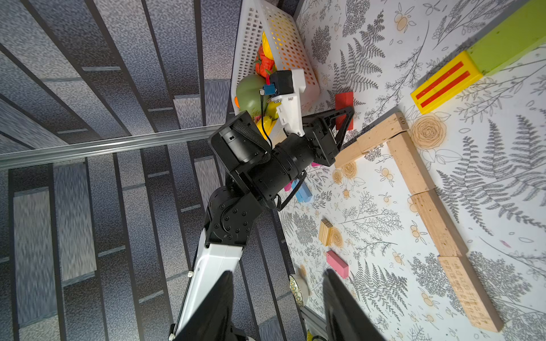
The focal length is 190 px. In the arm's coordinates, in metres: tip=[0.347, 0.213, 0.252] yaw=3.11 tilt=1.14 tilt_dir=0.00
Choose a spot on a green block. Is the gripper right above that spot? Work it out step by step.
Green block: at (497, 43)
Spot straight below the gripper: (506, 177)
Offset right in the picture ≈ -0.043 m
Offset up in the picture ≈ 0.105 m
Picture right, in the arm's axes = (cos(yaw), sin(yaw)) = (cos(3.11), sin(3.11)) = (-1.000, 0.032)
Picture up, in the arm's axes = (-sin(yaw), cos(yaw)) = (-0.032, -1.000)
Move = offset right × picture right + offset up × picture up = -0.043 × (-1.000, 0.032) + 0.105 × (-0.032, -1.000) = (0.040, -0.106) m
Target = tip + move = (0.347, 0.213) + (0.040, -0.106) = (0.387, 0.107) m
Distance to move = √(0.040² + (-0.106)²) = 0.113 m
Lined up (within 0.02 m)? 0.113 ≥ 0.02, so no
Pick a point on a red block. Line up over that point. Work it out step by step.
Red block: at (344, 98)
Spot straight below the gripper: (506, 177)
Offset right in the picture ≈ -0.211 m
Offset up in the picture ≈ 0.039 m
Picture right, in the arm's axes = (cos(yaw), sin(yaw)) = (cos(3.11), sin(3.11)) = (-1.000, 0.032)
Picture up, in the arm's axes = (-sin(yaw), cos(yaw)) = (-0.032, -1.000)
Move = offset right × picture right + offset up × picture up = -0.211 × (-1.000, 0.032) + 0.039 × (-0.032, -1.000) = (0.210, -0.046) m
Target = tip + move = (0.347, 0.213) + (0.210, -0.046) = (0.557, 0.167) m
Distance to move = √(0.210² + (-0.046)²) = 0.215 m
Lined up before the move (within 0.02 m)? 0.215 ≥ 0.02, so no
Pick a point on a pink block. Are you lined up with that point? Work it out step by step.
Pink block: at (334, 261)
Spot straight below the gripper: (506, 177)
Offset right in the picture ≈ -0.169 m
Offset up in the picture ≈ -0.295 m
Picture right, in the arm's axes = (cos(yaw), sin(yaw)) = (cos(3.11), sin(3.11)) = (-1.000, 0.032)
Picture up, in the arm's axes = (-sin(yaw), cos(yaw)) = (-0.032, -1.000)
Move = offset right × picture right + offset up × picture up = -0.169 × (-1.000, 0.032) + (-0.295) × (-0.032, -1.000) = (0.178, 0.290) m
Target = tip + move = (0.347, 0.213) + (0.178, 0.290) = (0.525, 0.503) m
Distance to move = √(0.178² + 0.290²) = 0.340 m
Lined up (within 0.02 m)? 0.340 ≥ 0.02, so no
